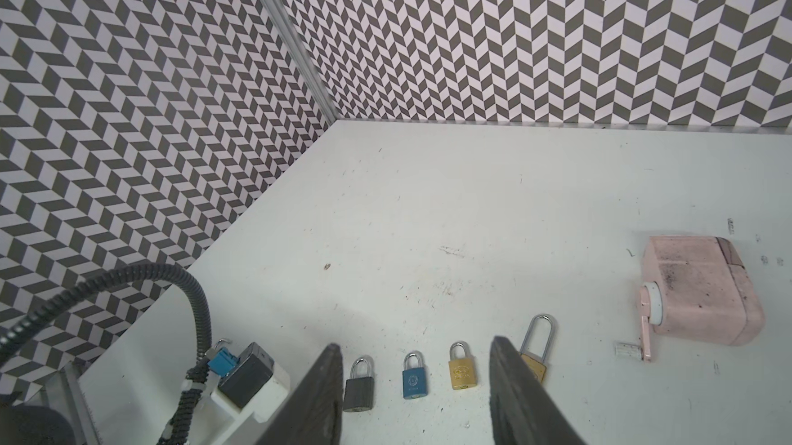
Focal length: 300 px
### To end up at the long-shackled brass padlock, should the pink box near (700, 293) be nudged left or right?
left

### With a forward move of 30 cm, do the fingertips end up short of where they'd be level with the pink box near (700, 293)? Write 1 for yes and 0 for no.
0

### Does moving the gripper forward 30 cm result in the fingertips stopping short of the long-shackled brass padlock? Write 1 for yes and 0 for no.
0

